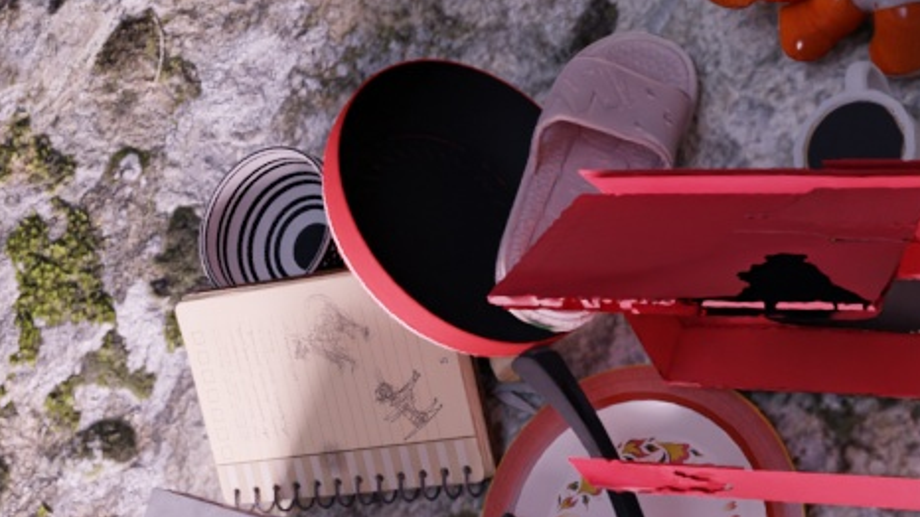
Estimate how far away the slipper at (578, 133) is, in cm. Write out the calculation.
Edges: (648, 32), (533, 325)
Physical size parallel to the image plane ≈ 20.1 cm
Size in the image = sqrt((648 - 533)^2 + (325 - 32)^2) = 315 px
Focal length ≈ 1810 px
Depth = focal length * physical size / size in the image = 1810 * 20.1 / 315 = 115.5 cm
